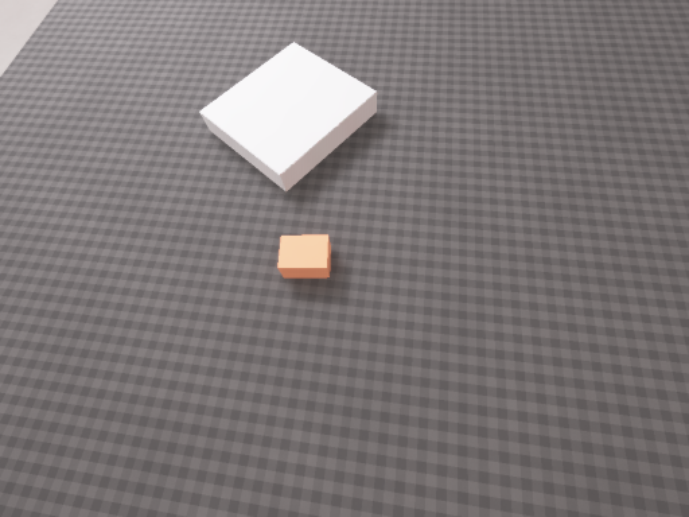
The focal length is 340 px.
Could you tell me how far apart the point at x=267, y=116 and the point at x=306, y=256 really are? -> 150 mm
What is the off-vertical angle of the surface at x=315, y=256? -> 90 deg
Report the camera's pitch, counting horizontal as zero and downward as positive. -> 66 deg
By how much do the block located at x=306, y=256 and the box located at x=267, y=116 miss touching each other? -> 57 mm
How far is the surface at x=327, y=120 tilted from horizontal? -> 0 deg
